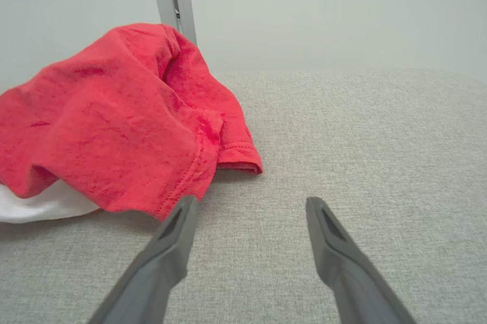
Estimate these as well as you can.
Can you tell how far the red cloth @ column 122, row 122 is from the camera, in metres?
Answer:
0.170 metres
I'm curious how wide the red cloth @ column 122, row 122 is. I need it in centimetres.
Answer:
10.8 centimetres
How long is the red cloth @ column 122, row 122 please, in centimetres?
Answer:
16.5 centimetres
